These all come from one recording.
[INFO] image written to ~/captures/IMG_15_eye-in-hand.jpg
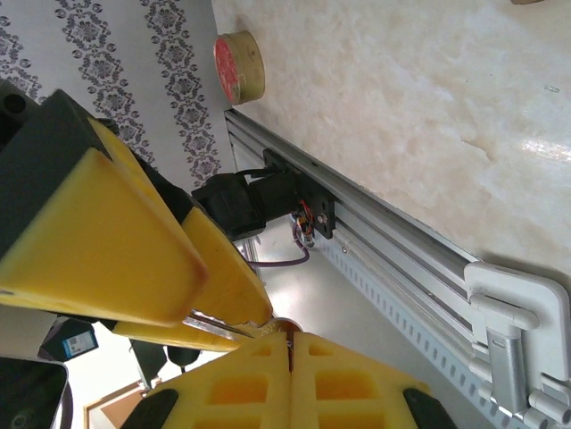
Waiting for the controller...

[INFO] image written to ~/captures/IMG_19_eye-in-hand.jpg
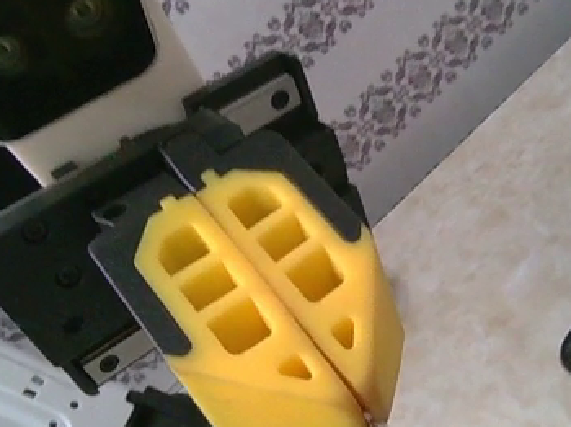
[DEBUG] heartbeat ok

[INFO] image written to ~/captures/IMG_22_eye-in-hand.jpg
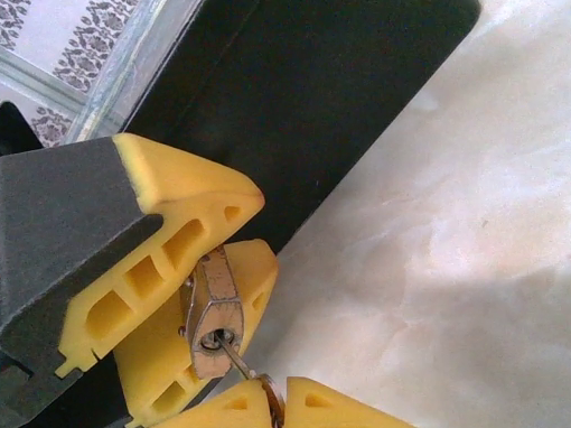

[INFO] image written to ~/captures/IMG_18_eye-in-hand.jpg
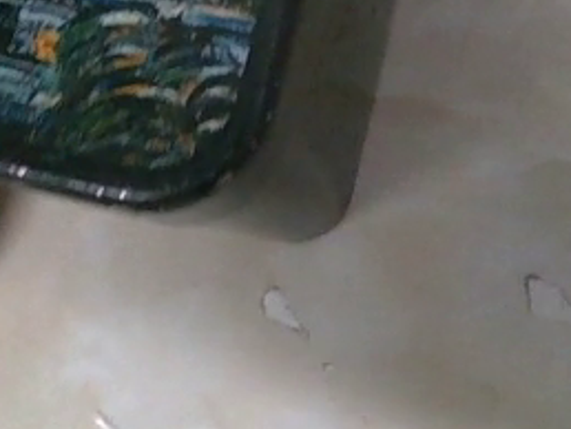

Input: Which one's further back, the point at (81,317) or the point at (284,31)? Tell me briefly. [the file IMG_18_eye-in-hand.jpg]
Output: The point at (81,317), it's more distant.
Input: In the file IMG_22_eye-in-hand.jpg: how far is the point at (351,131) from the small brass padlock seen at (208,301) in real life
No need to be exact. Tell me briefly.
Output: It's about 96 mm.
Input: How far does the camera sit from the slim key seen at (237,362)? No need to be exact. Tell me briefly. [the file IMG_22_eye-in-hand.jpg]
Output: 111 mm from the camera.
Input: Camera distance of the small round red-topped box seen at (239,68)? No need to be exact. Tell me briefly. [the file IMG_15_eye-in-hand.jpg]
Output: I'd say 474 mm.
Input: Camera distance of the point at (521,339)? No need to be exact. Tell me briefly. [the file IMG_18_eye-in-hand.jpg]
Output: About 168 mm from the camera.
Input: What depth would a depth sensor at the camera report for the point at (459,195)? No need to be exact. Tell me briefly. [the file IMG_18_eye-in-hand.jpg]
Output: Looks like 173 mm.
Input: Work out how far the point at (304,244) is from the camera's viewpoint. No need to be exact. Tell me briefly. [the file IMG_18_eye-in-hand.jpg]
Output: Depth: 178 mm.
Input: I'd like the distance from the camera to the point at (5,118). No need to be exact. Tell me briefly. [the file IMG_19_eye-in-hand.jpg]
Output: It's about 142 mm away.
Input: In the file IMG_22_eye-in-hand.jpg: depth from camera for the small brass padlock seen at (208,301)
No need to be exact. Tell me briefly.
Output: It's about 107 mm away.
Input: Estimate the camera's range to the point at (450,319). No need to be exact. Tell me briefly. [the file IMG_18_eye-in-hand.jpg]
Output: 171 mm from the camera.
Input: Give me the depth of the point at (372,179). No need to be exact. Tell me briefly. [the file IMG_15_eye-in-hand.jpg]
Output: Looks like 346 mm.
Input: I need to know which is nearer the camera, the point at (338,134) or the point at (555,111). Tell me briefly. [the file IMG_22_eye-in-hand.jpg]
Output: The point at (555,111), I think.
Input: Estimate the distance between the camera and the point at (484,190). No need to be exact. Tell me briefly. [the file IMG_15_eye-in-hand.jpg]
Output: 234 mm.
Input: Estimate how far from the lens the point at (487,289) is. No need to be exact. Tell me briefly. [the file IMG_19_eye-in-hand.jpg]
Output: About 519 mm.
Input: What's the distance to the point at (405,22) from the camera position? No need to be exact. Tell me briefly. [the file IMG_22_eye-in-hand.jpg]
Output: About 156 mm.
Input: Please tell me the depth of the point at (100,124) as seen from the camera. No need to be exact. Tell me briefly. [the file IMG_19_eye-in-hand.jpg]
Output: 173 mm from the camera.
